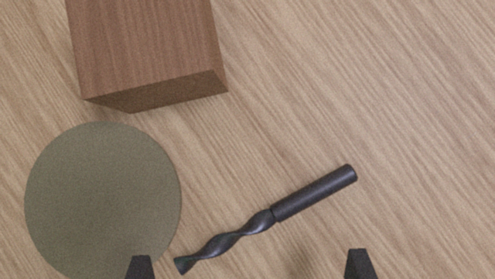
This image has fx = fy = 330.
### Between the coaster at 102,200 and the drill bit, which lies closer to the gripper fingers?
the drill bit

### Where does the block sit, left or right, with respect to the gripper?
left

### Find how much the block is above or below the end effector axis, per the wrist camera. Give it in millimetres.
up: 72 mm

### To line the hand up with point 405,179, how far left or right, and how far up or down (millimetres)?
right: 80 mm, up: 8 mm

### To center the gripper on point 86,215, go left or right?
left

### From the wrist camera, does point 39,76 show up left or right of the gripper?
left

